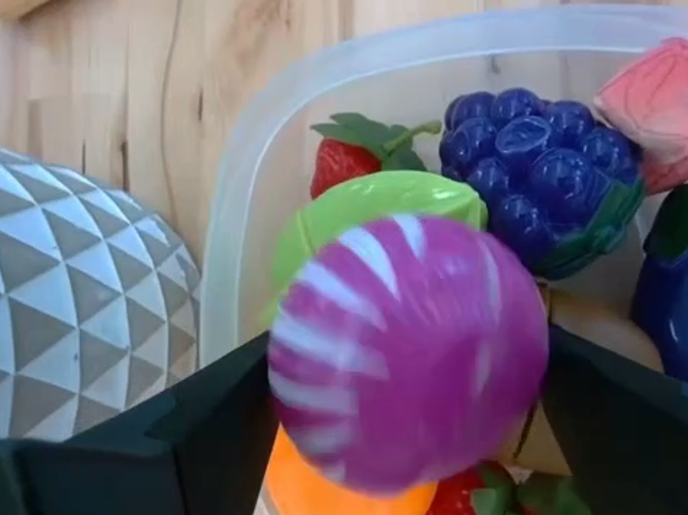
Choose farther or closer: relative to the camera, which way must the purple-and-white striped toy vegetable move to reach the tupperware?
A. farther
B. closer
A. farther
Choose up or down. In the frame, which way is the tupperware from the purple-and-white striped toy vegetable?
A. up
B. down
A. up
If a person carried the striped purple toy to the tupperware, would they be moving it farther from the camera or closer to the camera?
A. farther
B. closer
A. farther
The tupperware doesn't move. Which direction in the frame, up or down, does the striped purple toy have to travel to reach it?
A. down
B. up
B. up
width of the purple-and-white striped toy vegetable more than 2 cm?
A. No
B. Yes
B. Yes
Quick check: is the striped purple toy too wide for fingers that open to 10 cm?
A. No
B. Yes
A. No
